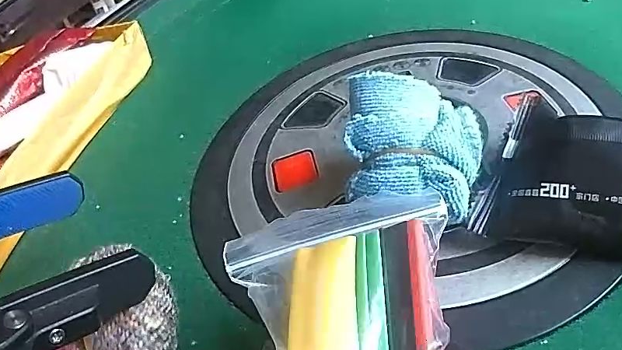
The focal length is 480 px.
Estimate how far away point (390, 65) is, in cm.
27.3
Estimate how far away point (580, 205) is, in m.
0.151
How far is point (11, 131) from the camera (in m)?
0.256
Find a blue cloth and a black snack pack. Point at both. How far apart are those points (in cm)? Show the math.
Blue cloth: pixel (393, 112), depth ≈ 17.1 cm
Black snack pack: pixel (596, 186), depth ≈ 14.7 cm
Gap in the image plane ≈ 7.3 cm
Depth gap = 17.1 - 14.7 = 2.4 cm
Distance = sqrt(gap in the image plane^2 + depth gap^2) = sqrt(7.3^2 + 2.4^2) = 7.7 cm
